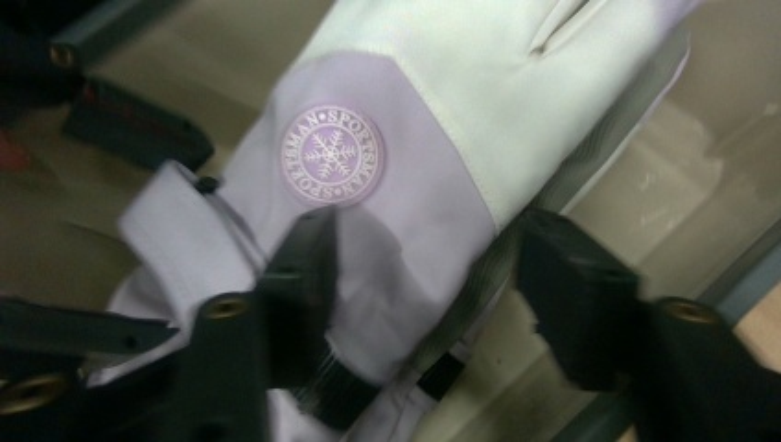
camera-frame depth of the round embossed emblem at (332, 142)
Close to 11.5 centimeters.
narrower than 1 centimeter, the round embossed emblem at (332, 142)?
No.
